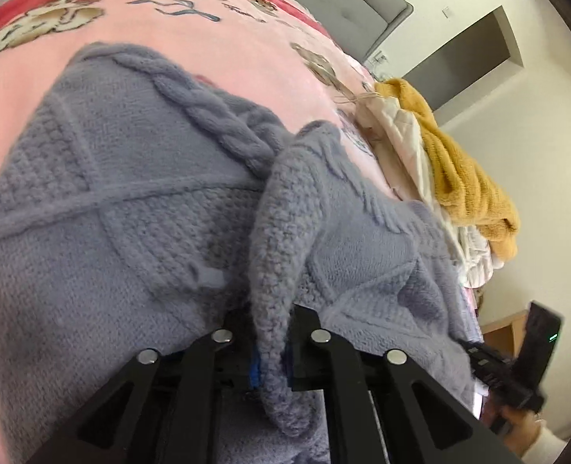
[request] distance from camera to the spot at 93,111? Measure in cm. Roughly is fine. Answer in JSON.
[reply] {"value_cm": 6}
[request] Based on this photo, what's the distance between the spot at 399,271 and the spot at 350,238? Measure in cm. Roughly is fine. Answer in JSON.
[reply] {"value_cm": 6}
[request] How far is the spot at 265,310 from where the picture was taken? Measure in cm. Roughly is fine. Answer in JSON.
[reply] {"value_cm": 8}
